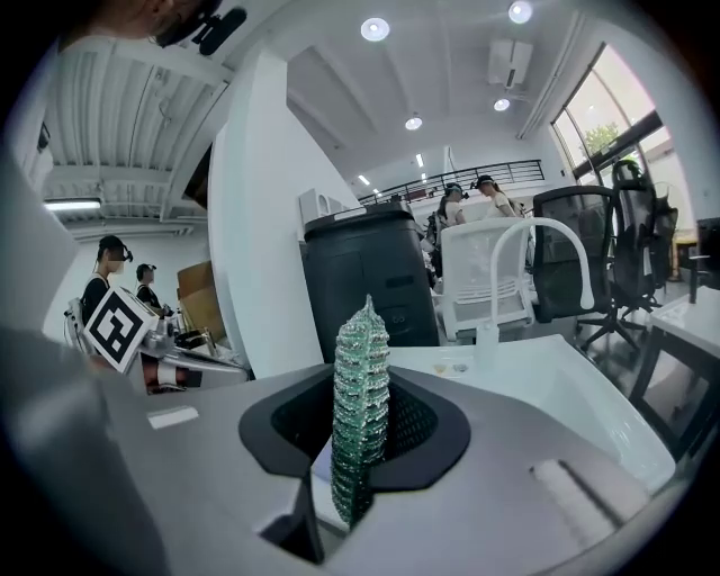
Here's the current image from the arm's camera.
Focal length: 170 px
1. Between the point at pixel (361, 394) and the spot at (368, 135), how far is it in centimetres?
About 607 centimetres.
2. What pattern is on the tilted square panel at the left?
A black and white blocky marker
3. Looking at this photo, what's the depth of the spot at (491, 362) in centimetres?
About 34 centimetres.
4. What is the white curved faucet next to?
The faucet is next to the white sink basin.
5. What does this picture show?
A fisheye view from a gripper shows a shiny ribbed item in its opening, with a white sink, a dark bin, chairs and several people in a bright room behind it.
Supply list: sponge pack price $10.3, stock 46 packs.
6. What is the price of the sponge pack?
$10.3
